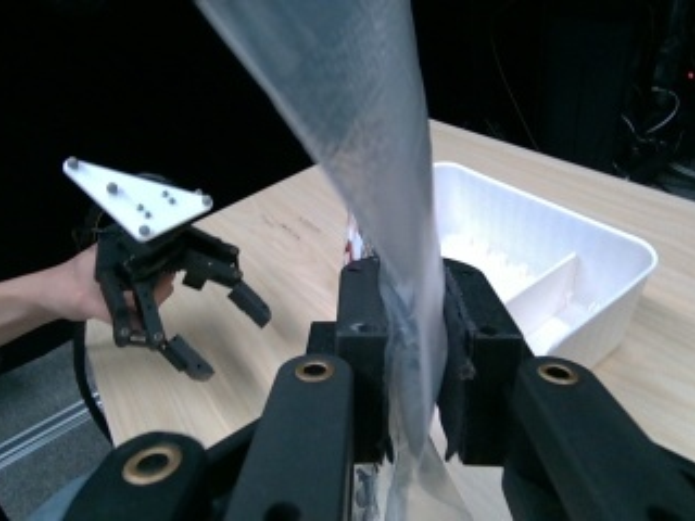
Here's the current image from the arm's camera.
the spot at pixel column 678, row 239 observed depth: 46 centimeters
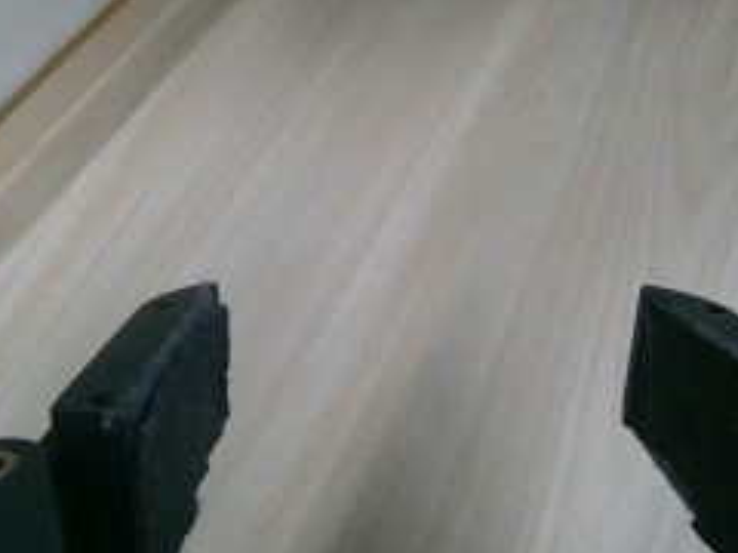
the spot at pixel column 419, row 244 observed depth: 18 centimeters
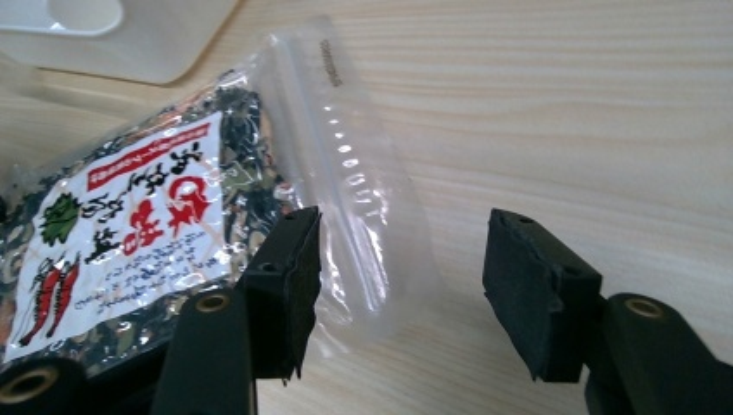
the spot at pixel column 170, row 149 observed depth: 20 centimeters
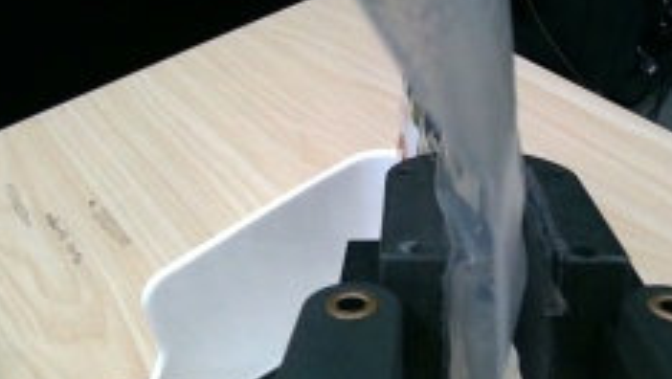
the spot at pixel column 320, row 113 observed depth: 45 centimeters
